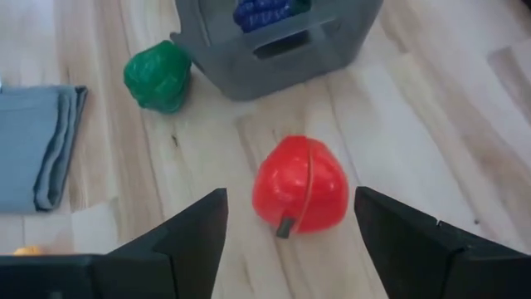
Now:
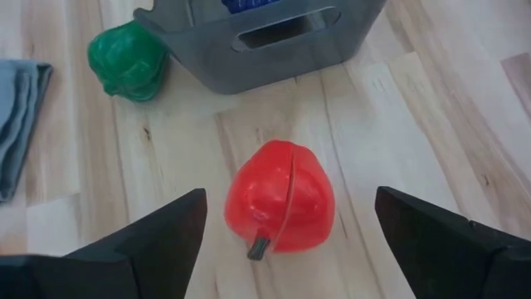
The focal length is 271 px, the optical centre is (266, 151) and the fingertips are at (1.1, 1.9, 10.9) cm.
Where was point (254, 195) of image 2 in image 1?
[278, 181]
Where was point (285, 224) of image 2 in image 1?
[307, 204]
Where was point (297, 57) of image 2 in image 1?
[304, 65]
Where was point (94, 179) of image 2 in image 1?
[130, 184]
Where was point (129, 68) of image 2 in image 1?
[159, 84]
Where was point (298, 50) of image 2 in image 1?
[304, 58]
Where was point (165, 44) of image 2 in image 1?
[195, 60]
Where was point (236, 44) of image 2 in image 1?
[252, 57]
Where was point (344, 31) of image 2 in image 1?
[344, 39]
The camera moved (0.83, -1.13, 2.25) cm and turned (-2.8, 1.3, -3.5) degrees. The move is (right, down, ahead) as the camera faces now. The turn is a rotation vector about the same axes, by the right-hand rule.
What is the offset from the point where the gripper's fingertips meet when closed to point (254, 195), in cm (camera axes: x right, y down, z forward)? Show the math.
In image 1: (278, 181)
Lens distortion: small
Corrected for the turn = (278, 181) rotated by (2.8, -1.3, 3.5) degrees = (270, 168)
Parallax in y = 168 − 195 = -27 px
Pixels from centre = 168 − 151 = 17 px
Depth = (focal length × move down − pixels from centre × move ahead) / parallax = (271 × (-1.13) − 17 × 2.25) / (-27) = (-306.23 − 38.25) / (-27) = -344.48 / (-27) = 12.8 cm
Right of the camera = (x − centre x) × depth / focal length = (254 − 266) × 12.8 / 271 = -0.6 cm
Down from the camera = (y − centre y) × depth / focal length = (195 − 151) × 12.8 / 271 = 2.1 cm
From the fingertips = (right, down, depth) − fingertips = (-0.6, 2.1, 12.8) − (1.1, 1.9, 10.9) = (-1.7, 0.2, 1.9) cm
Is that point where the fingertips would close? no
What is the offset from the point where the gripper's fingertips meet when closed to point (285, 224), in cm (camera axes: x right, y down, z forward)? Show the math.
In image 1: (307, 204)
Lens distortion: small
Corrected for the turn = (307, 204) rotated by (2.8, -1.3, 3.5) degrees = (298, 192)
Parallax in y = 192 − 224 = -32 px
Pixels from centre = 192 − 151 = 41 px
Depth = (focal length × move down − pixels from centre × move ahead) / parallax = (271 × (-1.13) − 41 × 2.25) / (-32) = (-306.23 − 92.25) / (-32) = -398.48 / (-32) = 12.5 cm
Right of the camera = (x − centre x) × depth / focal length = (285 − 266) × 12.5 / 271 = 0.9 cm
Down from the camera = (y − centre y) × depth / focal length = (224 − 151) × 12.5 / 271 = 3.4 cm
From the fingertips = (right, down, depth) − fingertips = (0.9, 3.4, 12.5) − (1.1, 1.9, 10.9) = (-0.2, 1.5, 1.6) cm
Is that point where the fingertips would close? no
